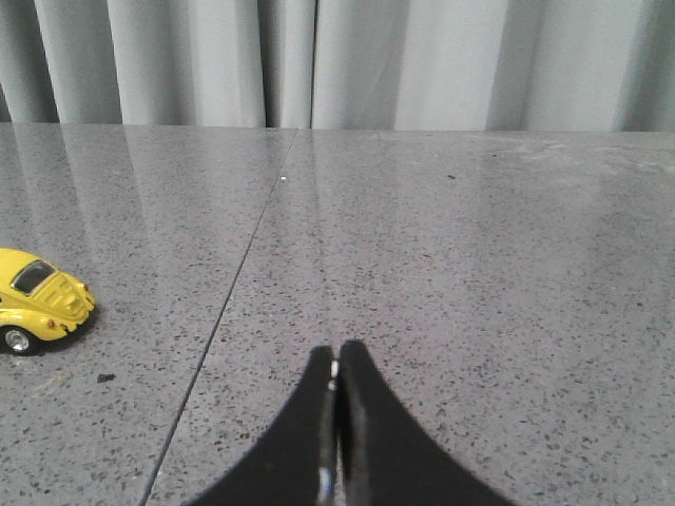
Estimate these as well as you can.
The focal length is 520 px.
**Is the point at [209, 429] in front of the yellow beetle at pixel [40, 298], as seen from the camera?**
yes

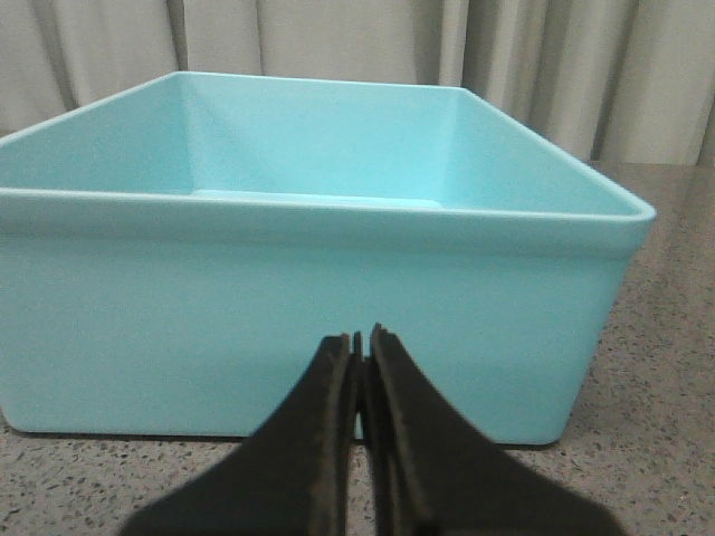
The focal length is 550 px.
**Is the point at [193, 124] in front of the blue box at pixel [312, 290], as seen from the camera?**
no

